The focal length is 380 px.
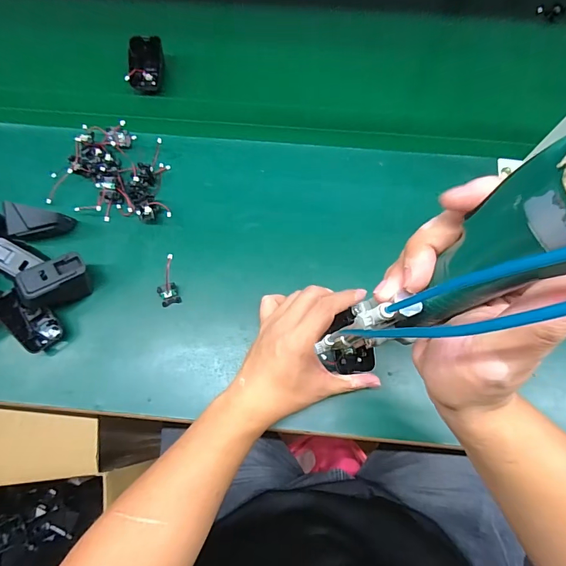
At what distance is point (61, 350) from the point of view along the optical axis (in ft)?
1.40

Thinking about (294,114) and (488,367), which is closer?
(488,367)

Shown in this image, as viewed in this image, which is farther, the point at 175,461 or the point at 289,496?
the point at 289,496

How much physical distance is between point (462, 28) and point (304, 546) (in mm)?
786

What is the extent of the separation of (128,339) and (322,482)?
32.3cm

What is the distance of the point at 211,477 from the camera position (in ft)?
1.11

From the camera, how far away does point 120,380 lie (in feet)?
1.35

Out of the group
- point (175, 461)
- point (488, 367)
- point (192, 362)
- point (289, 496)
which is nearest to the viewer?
point (488, 367)

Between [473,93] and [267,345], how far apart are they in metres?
0.60

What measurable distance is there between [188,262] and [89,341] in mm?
140

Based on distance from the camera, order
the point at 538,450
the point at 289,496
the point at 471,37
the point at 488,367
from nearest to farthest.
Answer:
1. the point at 488,367
2. the point at 538,450
3. the point at 289,496
4. the point at 471,37

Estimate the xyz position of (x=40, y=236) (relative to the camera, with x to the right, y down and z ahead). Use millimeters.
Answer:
(-290, -56, 457)

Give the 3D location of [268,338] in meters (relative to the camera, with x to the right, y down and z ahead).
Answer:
(-0.014, 0.054, 0.371)

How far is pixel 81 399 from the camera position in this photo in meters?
0.41

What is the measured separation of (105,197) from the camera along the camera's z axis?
0.45m

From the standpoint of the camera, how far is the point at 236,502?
1.644 feet

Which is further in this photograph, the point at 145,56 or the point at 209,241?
the point at 145,56

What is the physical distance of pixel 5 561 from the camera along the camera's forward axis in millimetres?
683

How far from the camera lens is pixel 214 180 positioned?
0.47m

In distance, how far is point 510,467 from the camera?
0.22 meters

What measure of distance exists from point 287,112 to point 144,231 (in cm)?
50.4

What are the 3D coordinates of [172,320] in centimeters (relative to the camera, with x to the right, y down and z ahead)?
(-12.5, 4.2, 43.1)
